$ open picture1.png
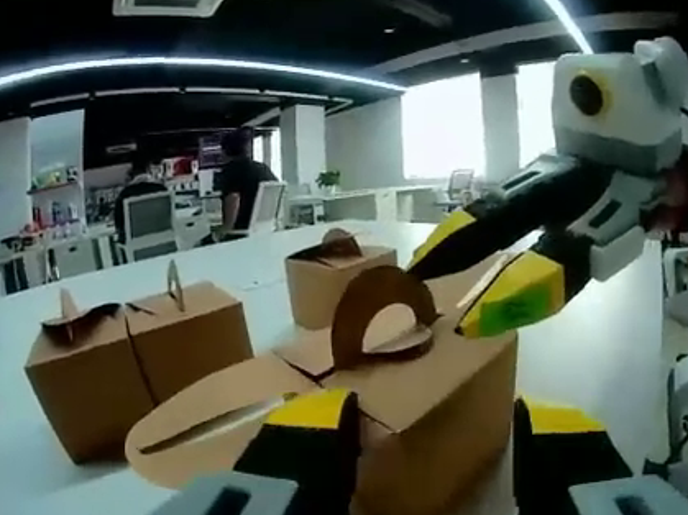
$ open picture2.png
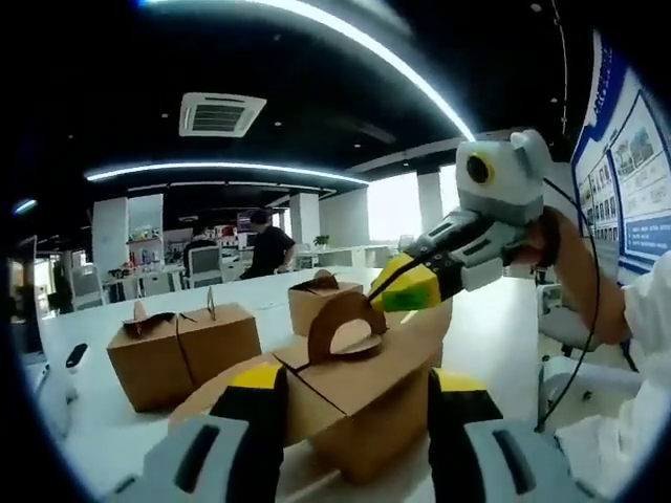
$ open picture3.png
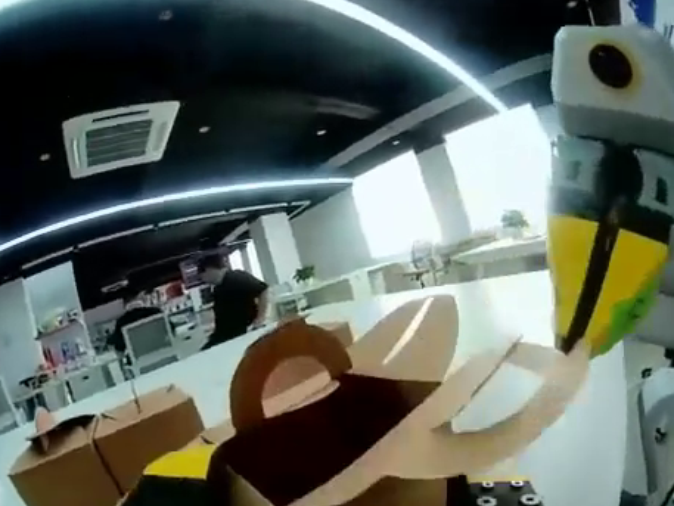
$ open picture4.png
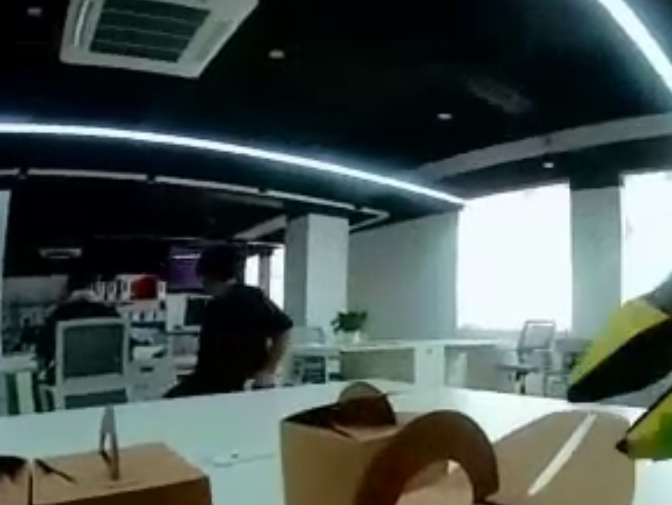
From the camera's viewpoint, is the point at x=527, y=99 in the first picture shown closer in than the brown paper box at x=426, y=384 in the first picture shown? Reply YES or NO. NO
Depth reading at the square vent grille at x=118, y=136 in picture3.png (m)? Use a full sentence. The square vent grille at x=118, y=136 in picture3.png is at a depth of 1.86 m.
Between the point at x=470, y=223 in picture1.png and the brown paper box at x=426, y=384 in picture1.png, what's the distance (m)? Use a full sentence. The actual distance between the point at x=470, y=223 in picture1.png and the brown paper box at x=426, y=384 in picture1.png is close to 0.09 m.
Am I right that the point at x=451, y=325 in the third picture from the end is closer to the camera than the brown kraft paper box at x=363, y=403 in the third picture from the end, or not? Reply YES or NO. NO
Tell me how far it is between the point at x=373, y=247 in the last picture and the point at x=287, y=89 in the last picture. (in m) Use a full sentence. Between the point at x=373, y=247 in the last picture and the point at x=287, y=89 in the last picture, the distance is 2.88 m.
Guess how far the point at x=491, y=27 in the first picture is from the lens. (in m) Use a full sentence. The estimated depth of the point at x=491, y=27 in the first picture from the camera is 2.98 m.
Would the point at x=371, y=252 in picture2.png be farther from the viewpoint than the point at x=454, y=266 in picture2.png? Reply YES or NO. YES
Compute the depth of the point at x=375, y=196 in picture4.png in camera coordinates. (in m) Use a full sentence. The range from the camera to the point at x=375, y=196 in picture4.png is 5.46 m.
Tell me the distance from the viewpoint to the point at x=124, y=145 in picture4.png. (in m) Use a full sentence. Along the camera's viewing axis, the point at x=124, y=145 in picture4.png is 4.15 m out.
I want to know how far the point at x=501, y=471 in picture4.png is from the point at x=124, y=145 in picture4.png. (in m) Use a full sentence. The point at x=501, y=471 in picture4.png and the point at x=124, y=145 in picture4.png sit about 4.60 m from each other.
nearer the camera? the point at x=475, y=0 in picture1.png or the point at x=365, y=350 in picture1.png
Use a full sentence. Comparing how far the point at x=475, y=0 in picture1.png and the point at x=365, y=350 in picture1.png are from the camera, the nearer is the point at x=365, y=350 in picture1.png.
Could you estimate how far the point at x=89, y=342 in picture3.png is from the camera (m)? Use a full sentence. The point at x=89, y=342 in picture3.png has a depth from the camera of 2.71 m.
